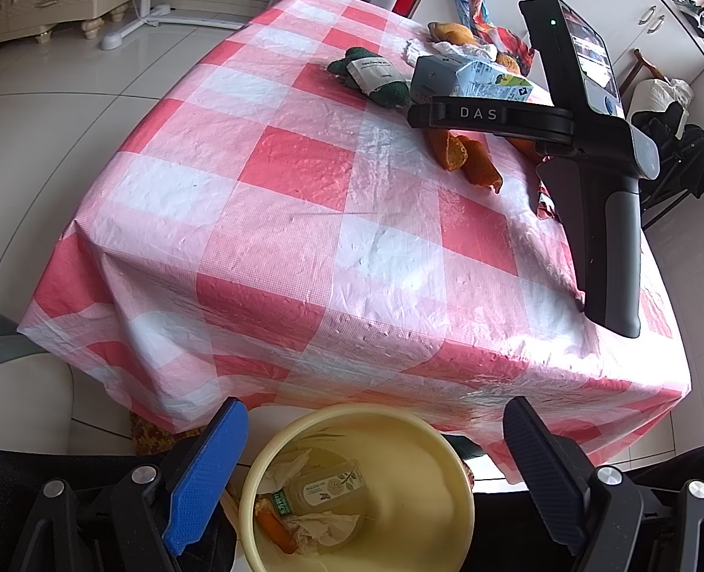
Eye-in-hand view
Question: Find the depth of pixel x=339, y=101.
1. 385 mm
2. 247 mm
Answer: 2. 247 mm

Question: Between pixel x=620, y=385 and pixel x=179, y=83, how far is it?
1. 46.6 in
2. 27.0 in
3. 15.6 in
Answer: 3. 15.6 in

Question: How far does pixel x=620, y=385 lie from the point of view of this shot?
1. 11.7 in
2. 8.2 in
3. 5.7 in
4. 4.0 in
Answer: 2. 8.2 in

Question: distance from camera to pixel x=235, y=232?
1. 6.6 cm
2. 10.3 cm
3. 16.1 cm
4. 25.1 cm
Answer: 3. 16.1 cm

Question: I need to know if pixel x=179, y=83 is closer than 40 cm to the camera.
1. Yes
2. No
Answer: 1. Yes

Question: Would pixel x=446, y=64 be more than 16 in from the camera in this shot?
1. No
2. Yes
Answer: 1. No

